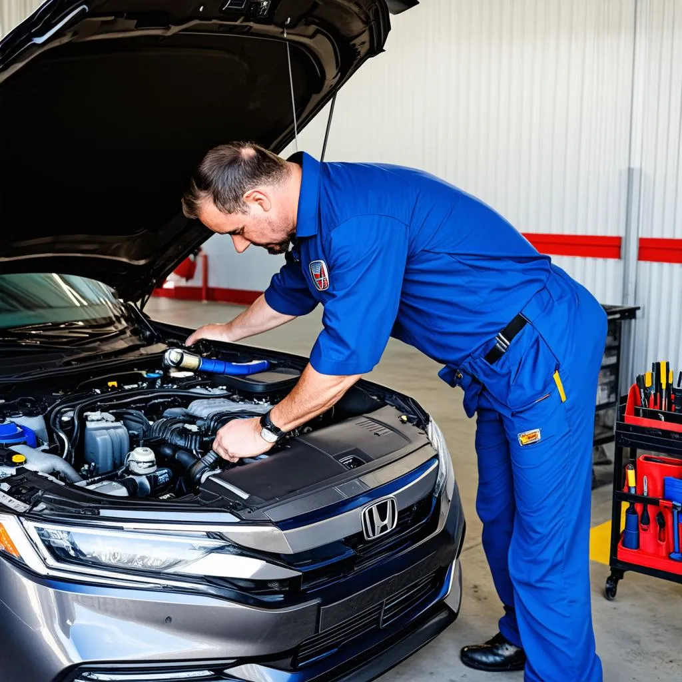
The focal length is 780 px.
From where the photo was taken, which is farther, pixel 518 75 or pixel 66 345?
pixel 518 75

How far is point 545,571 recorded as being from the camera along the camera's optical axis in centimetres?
202

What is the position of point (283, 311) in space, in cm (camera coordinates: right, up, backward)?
(-19, 10, -253)

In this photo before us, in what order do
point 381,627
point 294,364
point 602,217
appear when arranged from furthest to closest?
point 602,217 > point 294,364 > point 381,627

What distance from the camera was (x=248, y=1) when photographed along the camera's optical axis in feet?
6.78

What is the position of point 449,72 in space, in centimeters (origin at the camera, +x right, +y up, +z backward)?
(97, 238, -697)

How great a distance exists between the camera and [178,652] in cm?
154

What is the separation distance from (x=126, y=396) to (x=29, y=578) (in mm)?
866

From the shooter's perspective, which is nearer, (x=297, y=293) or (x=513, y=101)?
(x=297, y=293)

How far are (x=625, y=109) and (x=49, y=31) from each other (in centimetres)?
430

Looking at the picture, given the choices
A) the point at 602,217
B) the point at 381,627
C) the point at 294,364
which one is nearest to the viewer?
the point at 381,627

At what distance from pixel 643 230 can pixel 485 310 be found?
3.39 m

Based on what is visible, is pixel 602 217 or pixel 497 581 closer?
pixel 497 581

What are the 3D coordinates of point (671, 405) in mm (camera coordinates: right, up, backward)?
(1162, -228, -2758)

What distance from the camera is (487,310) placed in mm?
1963

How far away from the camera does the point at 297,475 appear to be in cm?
181

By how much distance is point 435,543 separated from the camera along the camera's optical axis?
196 centimetres

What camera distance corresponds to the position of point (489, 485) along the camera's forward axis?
2.23 metres

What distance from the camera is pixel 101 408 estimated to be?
2.26m

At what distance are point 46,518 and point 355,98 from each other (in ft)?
24.0

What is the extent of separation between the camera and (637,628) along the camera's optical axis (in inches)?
101

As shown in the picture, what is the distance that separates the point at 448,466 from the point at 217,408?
0.69 m

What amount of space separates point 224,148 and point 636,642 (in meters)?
1.95
